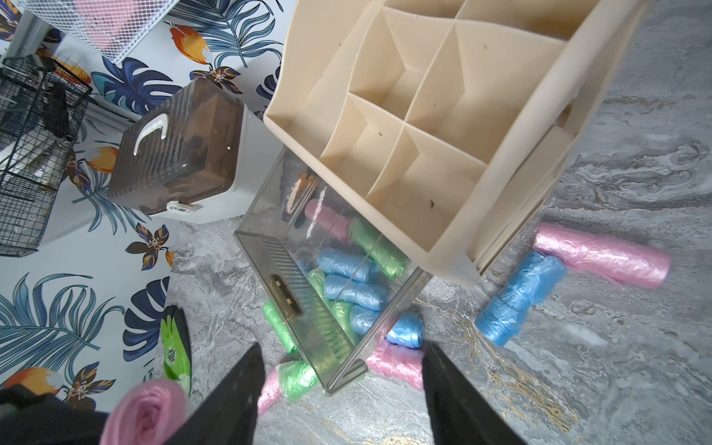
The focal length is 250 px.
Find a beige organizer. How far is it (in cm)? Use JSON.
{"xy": [423, 116], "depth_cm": 15.1}
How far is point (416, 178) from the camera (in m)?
0.170
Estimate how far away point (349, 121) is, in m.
0.190
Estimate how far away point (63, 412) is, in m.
0.142
